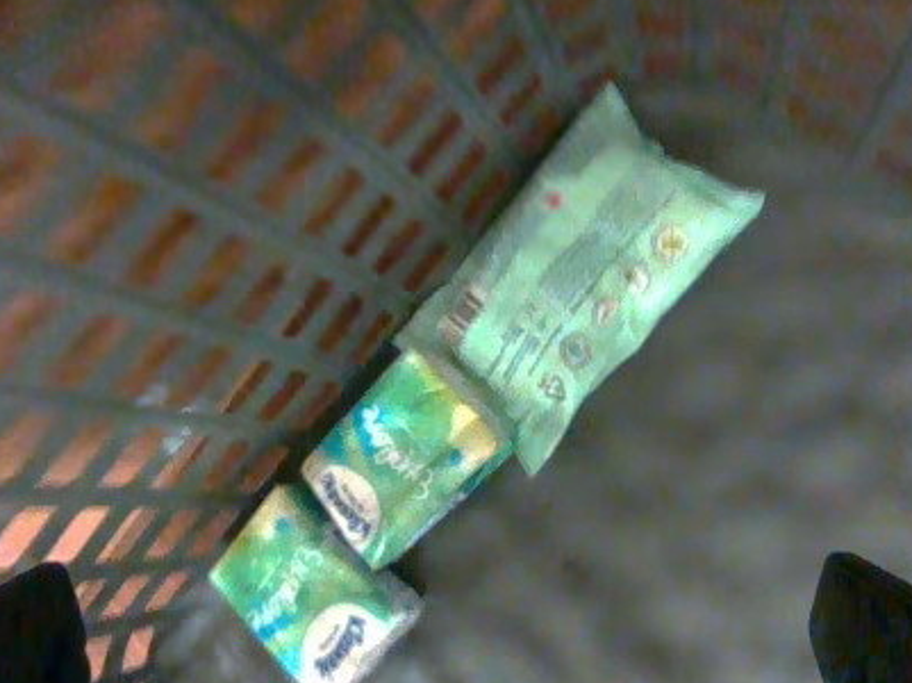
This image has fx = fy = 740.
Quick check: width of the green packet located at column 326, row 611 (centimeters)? About 5.1cm.
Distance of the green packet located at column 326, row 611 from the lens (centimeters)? About 28.7cm.
